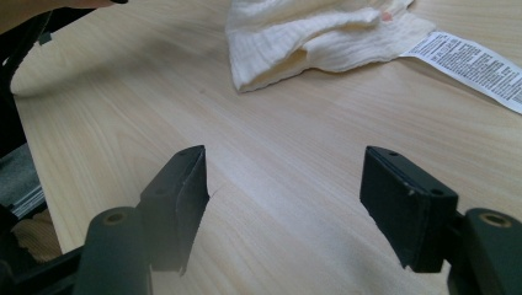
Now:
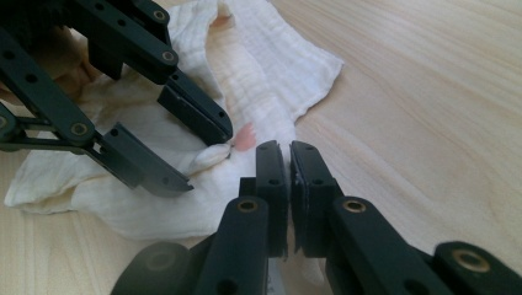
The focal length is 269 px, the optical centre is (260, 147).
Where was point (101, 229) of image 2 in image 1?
[148, 121]
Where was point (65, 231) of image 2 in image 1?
[125, 128]
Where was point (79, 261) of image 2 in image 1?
[137, 136]
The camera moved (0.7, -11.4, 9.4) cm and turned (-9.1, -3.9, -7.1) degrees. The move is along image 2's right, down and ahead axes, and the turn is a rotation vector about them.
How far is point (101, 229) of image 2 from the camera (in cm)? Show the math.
Same point in image 1: (148, 121)
Lens distortion: small
Corrected for the turn = (148, 121) rotated by (9.1, 3.9, 7.1) degrees = (172, 65)
Disparity in y = 65 - 229 = -164 px
Pixels from centre = 65 - 147 = -82 px
Depth = (focal length * move down - pixels from centre * move ahead) / disparity = (269 * (-11.4) - (-82) * 9.4) / (-164) = (-3066.6 - (-770.8)) / (-164) = -2295.8 / (-164) = 14.0 cm
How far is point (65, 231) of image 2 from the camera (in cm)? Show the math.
Same point in image 1: (125, 128)
Lens distortion: small
Corrected for the turn = (125, 128) rotated by (9.1, 3.9, 7.1) degrees = (150, 70)
Disparity in y = 70 - 231 = -161 px
Pixels from centre = 70 - 147 = -77 px
Depth = (focal length * move down - pixels from centre * move ahead) / disparity = (269 * (-11.4) - (-77) * 9.4) / (-161) = (-3066.6 - (-723.8)) / (-161) = -2342.8 / (-161) = 14.6 cm
